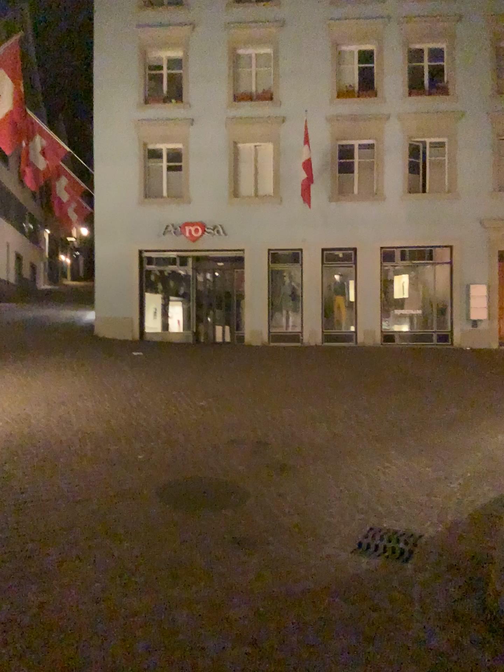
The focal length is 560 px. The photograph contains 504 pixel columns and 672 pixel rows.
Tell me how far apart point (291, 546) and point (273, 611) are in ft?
2.46

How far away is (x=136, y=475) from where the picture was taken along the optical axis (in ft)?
15.1

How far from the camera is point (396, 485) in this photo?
451 cm

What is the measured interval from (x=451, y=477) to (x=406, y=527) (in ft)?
3.31

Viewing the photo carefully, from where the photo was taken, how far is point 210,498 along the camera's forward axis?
415 centimetres

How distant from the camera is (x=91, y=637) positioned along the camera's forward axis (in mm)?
2467

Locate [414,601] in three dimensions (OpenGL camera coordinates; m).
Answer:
(0.83, -1.38, -2.83)

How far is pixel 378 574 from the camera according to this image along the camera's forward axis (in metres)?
3.11

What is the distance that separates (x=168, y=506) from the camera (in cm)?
397

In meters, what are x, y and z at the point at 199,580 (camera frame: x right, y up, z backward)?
(-0.27, -1.34, -2.98)

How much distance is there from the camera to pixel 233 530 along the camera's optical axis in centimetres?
363

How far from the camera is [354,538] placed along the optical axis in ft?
11.8

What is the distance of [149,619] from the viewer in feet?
8.57

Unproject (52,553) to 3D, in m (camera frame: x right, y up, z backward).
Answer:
(-1.14, -1.29, -3.20)
